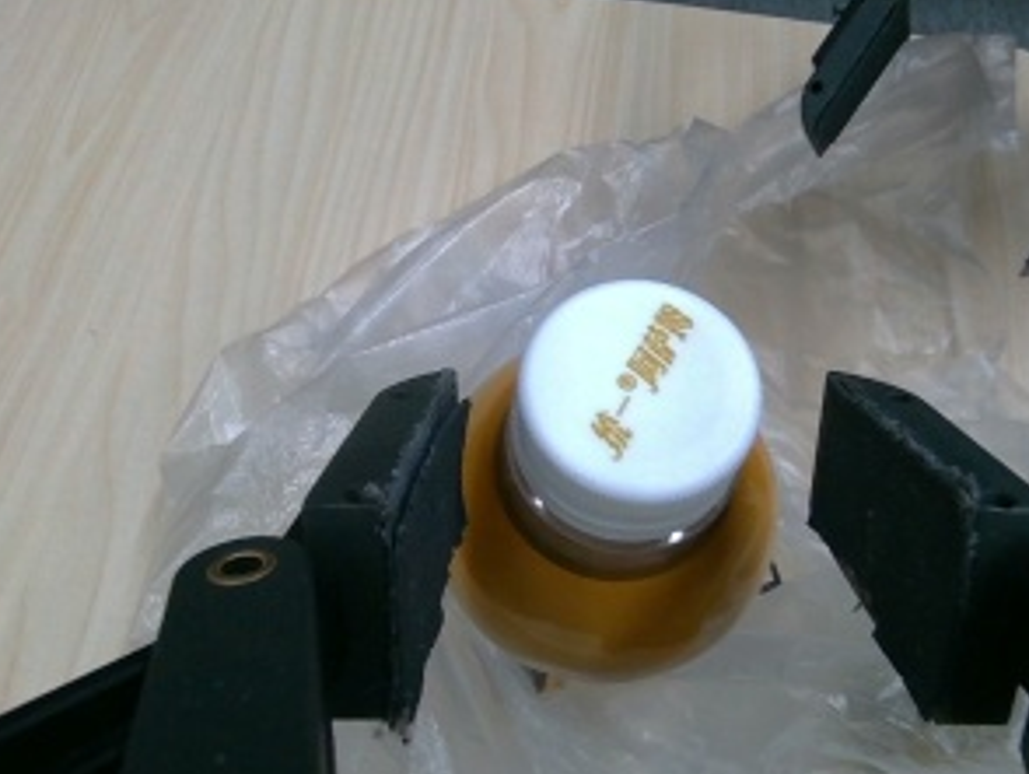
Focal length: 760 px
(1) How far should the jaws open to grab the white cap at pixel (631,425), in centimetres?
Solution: 2.3cm.
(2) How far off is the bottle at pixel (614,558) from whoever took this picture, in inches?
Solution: 3.3in.
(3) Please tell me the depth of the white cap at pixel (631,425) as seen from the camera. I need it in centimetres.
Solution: 7.2cm.
